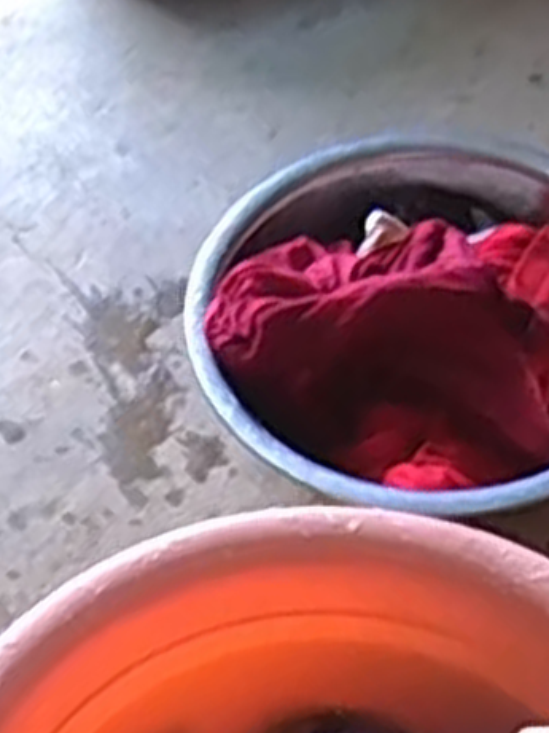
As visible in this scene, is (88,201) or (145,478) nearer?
(145,478)

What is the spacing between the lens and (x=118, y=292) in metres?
1.046

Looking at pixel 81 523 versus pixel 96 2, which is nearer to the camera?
pixel 81 523

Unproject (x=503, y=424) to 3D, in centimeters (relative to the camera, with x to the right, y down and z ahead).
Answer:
(15.5, 4.0, 84.3)

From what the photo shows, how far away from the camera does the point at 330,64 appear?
120.5 centimetres

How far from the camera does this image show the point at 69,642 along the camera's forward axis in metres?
0.664

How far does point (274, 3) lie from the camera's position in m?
1.305

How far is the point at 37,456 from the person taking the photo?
3.062 ft

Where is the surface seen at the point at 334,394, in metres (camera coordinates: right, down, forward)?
(0.042, 0.020, 0.859)

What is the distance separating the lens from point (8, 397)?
0.973 m

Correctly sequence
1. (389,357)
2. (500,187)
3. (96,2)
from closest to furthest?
1. (389,357)
2. (500,187)
3. (96,2)

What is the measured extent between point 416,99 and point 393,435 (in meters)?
0.434

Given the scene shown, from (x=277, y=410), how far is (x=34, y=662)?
27.8 cm

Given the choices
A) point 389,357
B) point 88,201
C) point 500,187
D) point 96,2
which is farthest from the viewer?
point 96,2

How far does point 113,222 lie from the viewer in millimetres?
1098

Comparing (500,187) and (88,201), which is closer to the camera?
(500,187)

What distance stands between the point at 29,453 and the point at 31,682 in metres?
0.304

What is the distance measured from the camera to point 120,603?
2.211ft

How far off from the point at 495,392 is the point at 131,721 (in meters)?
0.329

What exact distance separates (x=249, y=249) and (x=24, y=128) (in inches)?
13.73

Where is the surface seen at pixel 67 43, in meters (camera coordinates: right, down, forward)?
(-0.211, -0.326, 1.270)

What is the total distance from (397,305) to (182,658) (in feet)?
0.925

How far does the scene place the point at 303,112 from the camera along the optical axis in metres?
1.172
